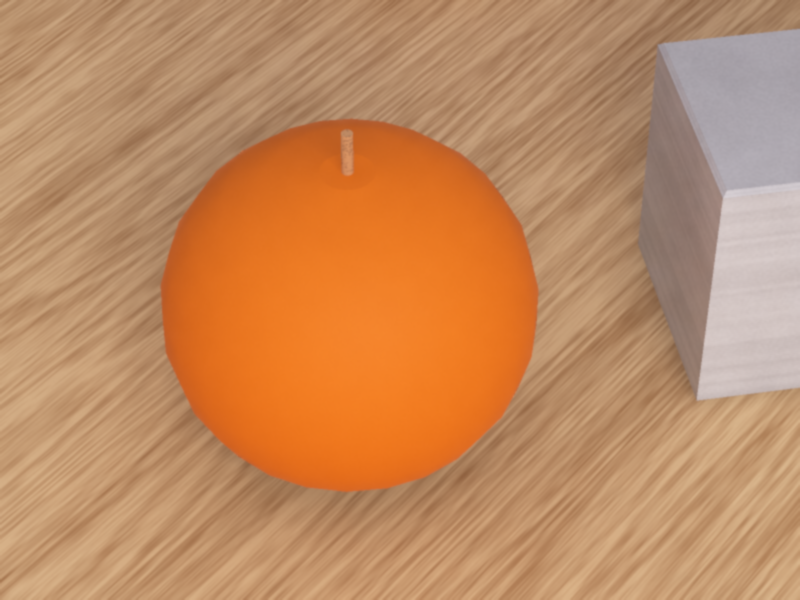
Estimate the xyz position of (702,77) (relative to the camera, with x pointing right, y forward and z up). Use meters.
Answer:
(0.068, 0.520, 0.050)

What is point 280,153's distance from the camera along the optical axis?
48.5 cm

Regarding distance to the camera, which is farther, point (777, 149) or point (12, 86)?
point (12, 86)

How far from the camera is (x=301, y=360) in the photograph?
465mm

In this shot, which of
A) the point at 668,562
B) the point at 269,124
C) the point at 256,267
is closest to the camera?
the point at 256,267

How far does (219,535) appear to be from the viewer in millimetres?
504

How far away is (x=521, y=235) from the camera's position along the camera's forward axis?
19.48 inches

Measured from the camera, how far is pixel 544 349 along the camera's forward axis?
21.54 inches

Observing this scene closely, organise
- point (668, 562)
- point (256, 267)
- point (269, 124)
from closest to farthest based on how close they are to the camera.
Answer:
point (256, 267)
point (668, 562)
point (269, 124)

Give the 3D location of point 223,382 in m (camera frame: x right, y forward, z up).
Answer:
(-0.036, 0.475, -0.017)

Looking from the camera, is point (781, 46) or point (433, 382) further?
point (781, 46)

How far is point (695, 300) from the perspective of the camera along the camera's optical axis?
0.52m

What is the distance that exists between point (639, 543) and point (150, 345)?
0.13m

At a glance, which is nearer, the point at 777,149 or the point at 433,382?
the point at 433,382

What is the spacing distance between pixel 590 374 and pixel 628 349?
1.3 centimetres

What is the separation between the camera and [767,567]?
49.8cm

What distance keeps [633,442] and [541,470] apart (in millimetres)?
23

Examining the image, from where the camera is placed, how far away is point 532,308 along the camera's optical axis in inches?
19.35

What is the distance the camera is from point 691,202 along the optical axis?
517 millimetres

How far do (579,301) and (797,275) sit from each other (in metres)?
0.07

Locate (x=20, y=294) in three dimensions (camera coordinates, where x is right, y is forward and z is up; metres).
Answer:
(-0.092, 0.561, 0.001)

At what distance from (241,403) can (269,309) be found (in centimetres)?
2.2
